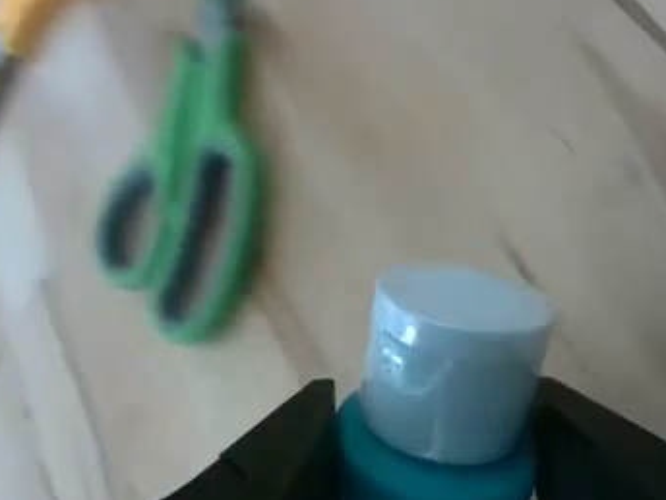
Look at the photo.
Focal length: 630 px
If the green scissors at x=188, y=188 had been mistakenly moved to exactly where the teal paint bottle at x=434, y=440 is, which way would it need to go back in the image, left or right?
left
To narrow the gap between the teal paint bottle at x=434, y=440 and the green scissors at x=188, y=188 by nudging only the green scissors at x=188, y=188, which side of the green scissors at x=188, y=188 do you touch, right or left, in the camera's view?
left
Assuming the teal paint bottle at x=434, y=440 and the green scissors at x=188, y=188 were identical in real size, which would cover fewer pixels, the teal paint bottle at x=434, y=440 or the green scissors at x=188, y=188?
the green scissors
If this image were a map with north pointing up, which of the green scissors at x=188, y=188 or the teal paint bottle at x=434, y=440 would lie further north?
the green scissors
If the camera's near clipping plane were pushed steadily outward, which of the green scissors at x=188, y=188 or the teal paint bottle at x=434, y=440 would get clipped first?
the teal paint bottle
